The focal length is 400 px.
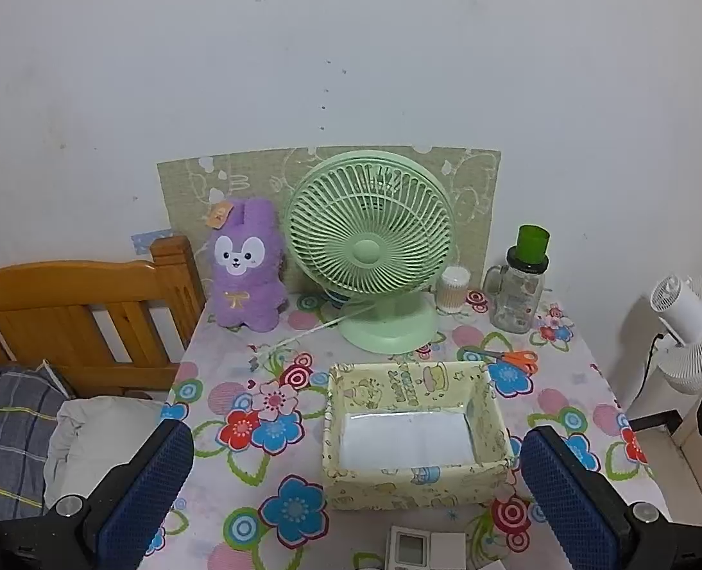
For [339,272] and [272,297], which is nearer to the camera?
[339,272]

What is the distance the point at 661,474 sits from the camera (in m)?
1.02

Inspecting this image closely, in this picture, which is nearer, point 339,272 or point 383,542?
point 383,542

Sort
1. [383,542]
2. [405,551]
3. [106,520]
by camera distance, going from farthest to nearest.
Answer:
[383,542] → [405,551] → [106,520]

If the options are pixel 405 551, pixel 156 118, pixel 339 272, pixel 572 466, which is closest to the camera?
pixel 572 466

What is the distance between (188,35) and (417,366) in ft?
1.97

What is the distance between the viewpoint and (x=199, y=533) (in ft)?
1.23

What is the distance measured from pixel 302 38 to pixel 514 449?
0.67 m

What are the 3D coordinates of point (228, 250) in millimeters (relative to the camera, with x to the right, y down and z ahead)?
(-204, -59, 636)

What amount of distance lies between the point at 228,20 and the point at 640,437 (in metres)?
1.80

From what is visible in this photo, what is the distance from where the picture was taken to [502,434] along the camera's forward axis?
1.252ft

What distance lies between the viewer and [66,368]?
0.84 metres

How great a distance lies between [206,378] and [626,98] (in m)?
0.90

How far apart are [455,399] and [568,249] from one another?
1.498 feet

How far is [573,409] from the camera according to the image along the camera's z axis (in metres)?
0.51

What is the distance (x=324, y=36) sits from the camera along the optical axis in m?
0.52

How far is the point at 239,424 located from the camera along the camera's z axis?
516 mm

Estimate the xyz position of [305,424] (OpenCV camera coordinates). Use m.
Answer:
(-0.064, 0.191, 0.517)

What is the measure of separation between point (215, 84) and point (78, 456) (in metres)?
0.66

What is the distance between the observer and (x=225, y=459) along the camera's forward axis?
46.7 cm

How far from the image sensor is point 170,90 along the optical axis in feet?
1.78

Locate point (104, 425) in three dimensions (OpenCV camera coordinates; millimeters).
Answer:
(-435, 240, 564)

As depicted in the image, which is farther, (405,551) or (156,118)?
(156,118)
